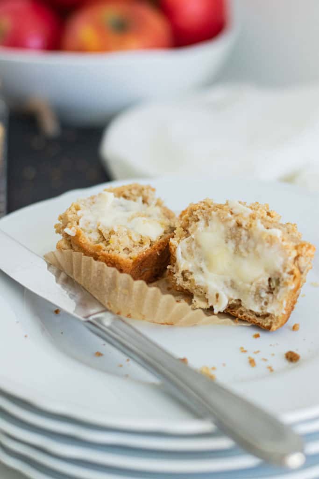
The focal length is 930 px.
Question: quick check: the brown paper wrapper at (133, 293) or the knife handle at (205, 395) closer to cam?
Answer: The knife handle.

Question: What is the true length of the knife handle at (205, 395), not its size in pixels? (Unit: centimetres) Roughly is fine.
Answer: 10 centimetres.

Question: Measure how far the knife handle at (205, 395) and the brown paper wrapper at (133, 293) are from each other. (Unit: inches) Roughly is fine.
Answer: 4 inches.

